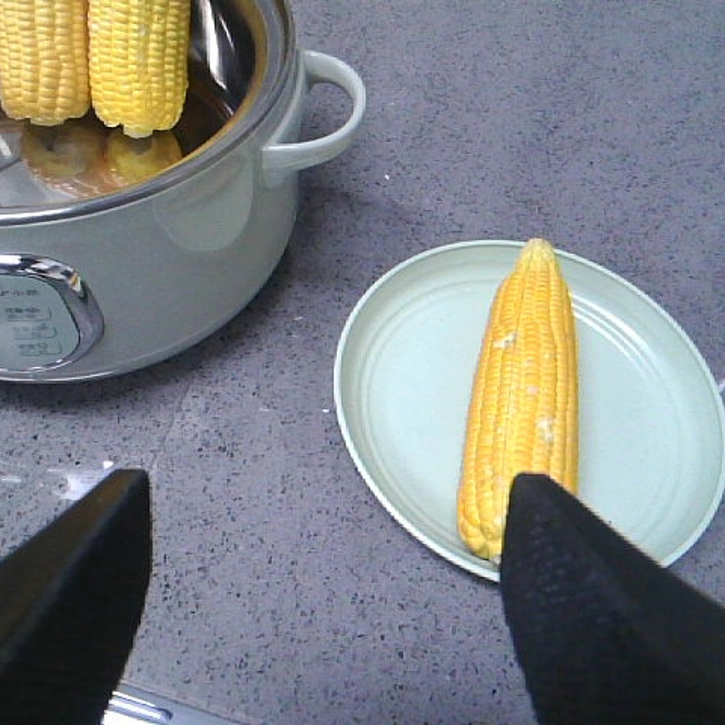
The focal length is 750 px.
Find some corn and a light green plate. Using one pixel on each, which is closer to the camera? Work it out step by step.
Corn: at (523, 411), depth ~ 34.4 cm
Light green plate: at (654, 437), depth ~ 38.4 cm
Depths: 34.4 < 38.4
Closer: corn
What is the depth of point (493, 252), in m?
0.431
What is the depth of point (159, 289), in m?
0.329
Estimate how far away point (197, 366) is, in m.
0.403
